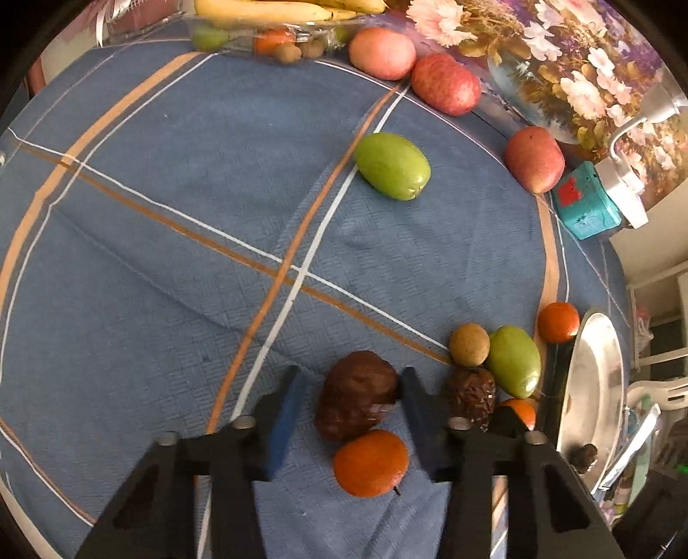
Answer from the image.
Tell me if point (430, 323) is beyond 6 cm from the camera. Yes.
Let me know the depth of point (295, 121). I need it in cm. 15.4 cm.
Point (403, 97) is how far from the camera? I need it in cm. 19.9 cm.
